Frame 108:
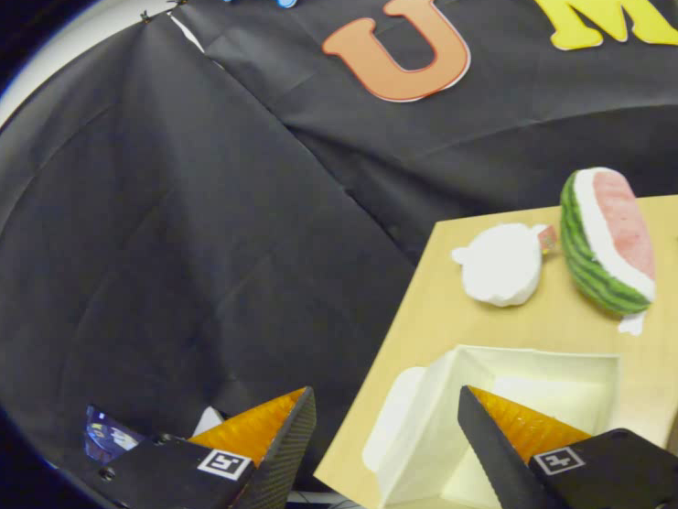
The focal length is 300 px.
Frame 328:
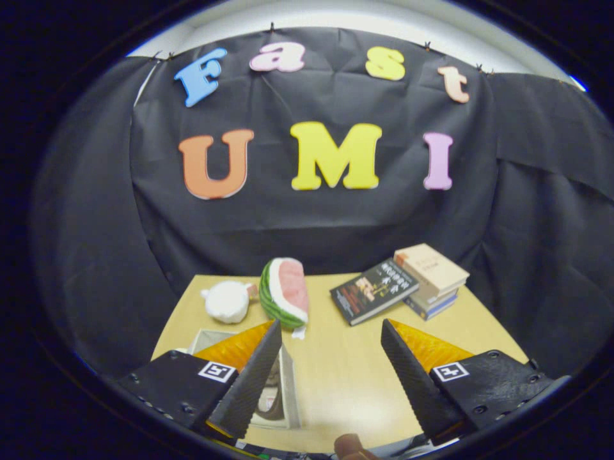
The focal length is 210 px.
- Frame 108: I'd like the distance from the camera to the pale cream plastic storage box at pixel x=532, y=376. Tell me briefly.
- Estimated at 307 millimeters.
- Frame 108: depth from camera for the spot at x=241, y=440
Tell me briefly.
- It's 85 millimeters away.
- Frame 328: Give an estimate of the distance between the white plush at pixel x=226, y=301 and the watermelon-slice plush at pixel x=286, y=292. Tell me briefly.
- Close to 185 millimeters.
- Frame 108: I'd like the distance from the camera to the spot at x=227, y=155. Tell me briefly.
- Approximately 762 millimeters.
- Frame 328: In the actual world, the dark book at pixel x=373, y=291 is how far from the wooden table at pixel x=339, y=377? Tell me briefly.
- 328 millimeters or so.
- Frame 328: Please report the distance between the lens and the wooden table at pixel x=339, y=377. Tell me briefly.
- About 378 millimeters from the camera.
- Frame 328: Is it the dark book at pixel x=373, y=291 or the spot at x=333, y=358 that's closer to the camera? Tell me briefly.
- Closer: the spot at x=333, y=358
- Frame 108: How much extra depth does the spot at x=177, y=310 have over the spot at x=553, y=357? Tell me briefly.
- Just about 516 millimeters.
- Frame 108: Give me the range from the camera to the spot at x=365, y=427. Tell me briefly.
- It's roughly 448 millimeters from the lens.
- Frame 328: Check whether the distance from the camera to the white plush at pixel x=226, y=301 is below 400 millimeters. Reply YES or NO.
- NO
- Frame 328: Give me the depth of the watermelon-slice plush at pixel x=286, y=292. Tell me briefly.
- That's 561 millimeters.
